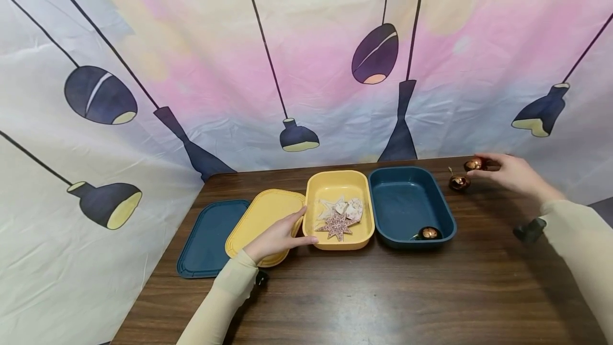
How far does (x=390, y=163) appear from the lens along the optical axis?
2.410ft

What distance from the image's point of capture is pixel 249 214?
2.075ft

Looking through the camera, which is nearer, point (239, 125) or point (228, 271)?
point (228, 271)

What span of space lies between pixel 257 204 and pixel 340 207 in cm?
24.1

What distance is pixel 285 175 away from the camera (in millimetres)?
776

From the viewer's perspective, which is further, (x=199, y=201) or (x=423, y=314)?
(x=199, y=201)

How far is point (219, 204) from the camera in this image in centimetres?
68.8

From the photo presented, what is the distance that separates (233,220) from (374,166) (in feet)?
1.549

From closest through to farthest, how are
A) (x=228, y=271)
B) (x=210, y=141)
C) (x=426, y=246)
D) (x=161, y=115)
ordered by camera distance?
(x=228, y=271), (x=426, y=246), (x=161, y=115), (x=210, y=141)

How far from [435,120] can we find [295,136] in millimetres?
381

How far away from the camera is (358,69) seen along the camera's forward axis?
484mm

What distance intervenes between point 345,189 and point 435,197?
230 millimetres

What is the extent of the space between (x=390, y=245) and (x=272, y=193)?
361 mm

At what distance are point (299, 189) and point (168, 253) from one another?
39.9 cm

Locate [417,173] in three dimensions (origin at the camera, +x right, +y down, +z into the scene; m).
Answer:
(0.283, 0.003, 0.612)

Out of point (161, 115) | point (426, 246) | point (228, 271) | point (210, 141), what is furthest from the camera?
point (210, 141)

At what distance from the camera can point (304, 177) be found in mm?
750

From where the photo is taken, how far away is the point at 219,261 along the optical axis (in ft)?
1.789

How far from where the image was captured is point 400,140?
660mm

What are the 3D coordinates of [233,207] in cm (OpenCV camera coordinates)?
(-23.7, 11.6, 66.8)

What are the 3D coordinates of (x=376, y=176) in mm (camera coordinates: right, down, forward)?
(181, 14, 650)

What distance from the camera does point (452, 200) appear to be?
0.597 metres
